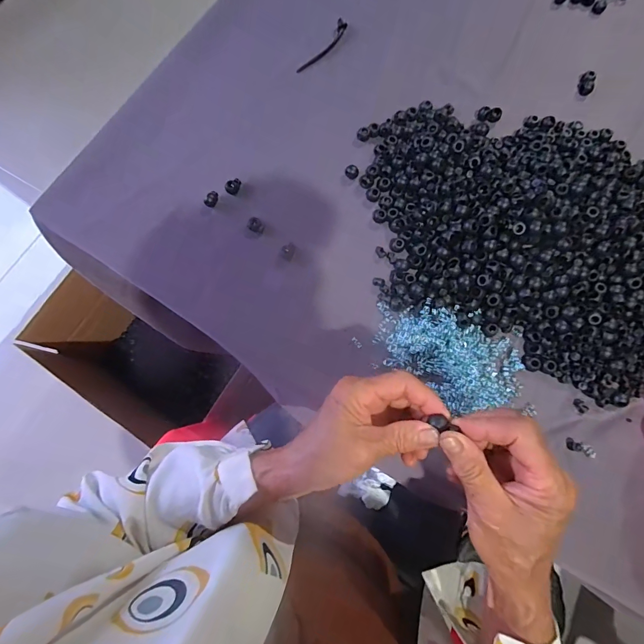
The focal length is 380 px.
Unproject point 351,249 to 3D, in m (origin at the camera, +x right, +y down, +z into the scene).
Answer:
(0.033, -0.082, 0.424)

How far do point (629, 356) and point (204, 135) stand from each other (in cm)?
54.5

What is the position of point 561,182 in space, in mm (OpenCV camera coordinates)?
(253, -147, 398)

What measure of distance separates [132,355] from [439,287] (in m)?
0.708

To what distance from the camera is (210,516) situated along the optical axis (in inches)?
11.34

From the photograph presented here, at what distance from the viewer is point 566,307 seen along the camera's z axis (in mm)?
385

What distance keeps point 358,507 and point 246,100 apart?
558mm

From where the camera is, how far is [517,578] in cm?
23.3

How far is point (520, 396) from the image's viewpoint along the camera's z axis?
385 mm

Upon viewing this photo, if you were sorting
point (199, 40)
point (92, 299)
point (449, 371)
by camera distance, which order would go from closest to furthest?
point (449, 371)
point (199, 40)
point (92, 299)

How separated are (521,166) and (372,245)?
178 millimetres

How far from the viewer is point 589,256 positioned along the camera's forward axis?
39.0 cm

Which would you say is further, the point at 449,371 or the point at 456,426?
the point at 449,371

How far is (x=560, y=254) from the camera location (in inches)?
15.32

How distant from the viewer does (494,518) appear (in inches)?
9.22

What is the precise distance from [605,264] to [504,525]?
1.011 feet

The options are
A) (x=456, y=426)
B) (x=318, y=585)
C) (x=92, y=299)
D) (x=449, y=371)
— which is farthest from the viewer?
(x=92, y=299)

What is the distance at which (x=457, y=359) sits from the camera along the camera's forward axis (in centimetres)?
38.6

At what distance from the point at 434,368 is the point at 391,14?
51.5 cm

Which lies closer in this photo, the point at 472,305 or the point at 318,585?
the point at 318,585

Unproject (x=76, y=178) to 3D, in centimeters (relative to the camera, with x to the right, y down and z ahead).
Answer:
(-28.2, -16.5, 43.2)

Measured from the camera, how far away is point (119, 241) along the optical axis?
424mm

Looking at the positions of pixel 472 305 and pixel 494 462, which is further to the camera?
pixel 472 305
